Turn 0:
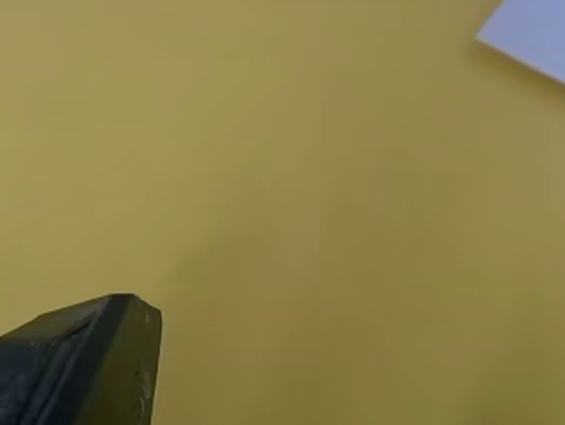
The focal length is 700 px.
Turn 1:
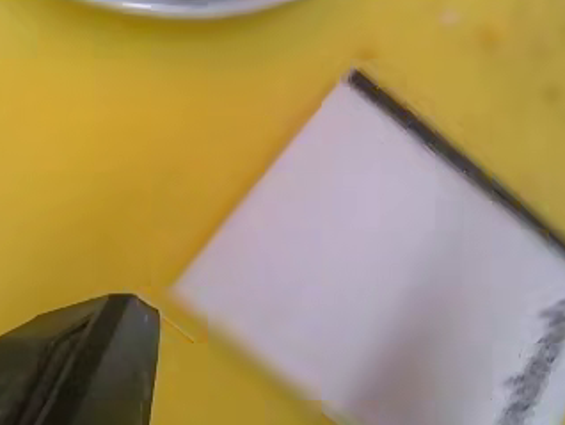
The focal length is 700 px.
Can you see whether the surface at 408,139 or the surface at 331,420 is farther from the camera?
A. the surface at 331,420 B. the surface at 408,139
B
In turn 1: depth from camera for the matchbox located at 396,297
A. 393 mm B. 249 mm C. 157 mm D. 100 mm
C
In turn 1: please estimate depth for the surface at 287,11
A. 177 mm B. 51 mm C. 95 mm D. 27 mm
A
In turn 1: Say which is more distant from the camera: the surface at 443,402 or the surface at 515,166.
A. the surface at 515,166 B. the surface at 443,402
A
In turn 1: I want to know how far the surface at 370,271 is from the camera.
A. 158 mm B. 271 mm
A
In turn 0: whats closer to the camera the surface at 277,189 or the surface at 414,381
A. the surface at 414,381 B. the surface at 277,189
A
